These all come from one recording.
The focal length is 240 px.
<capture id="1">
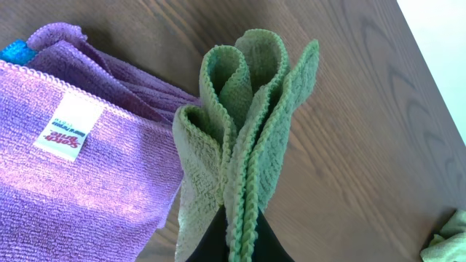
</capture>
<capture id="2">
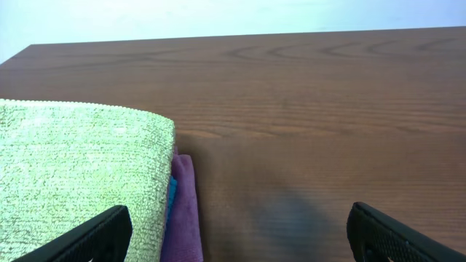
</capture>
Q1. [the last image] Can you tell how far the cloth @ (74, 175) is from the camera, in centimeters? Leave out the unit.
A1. 15.6

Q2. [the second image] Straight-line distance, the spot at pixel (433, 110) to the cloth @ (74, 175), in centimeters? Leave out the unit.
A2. 44.3

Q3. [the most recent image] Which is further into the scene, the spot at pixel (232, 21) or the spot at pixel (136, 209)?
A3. spot at pixel (232, 21)

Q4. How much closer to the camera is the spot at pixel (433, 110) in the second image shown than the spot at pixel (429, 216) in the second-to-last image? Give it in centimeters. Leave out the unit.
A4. 22.0

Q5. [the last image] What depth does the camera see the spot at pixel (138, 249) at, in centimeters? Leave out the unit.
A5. 13.6

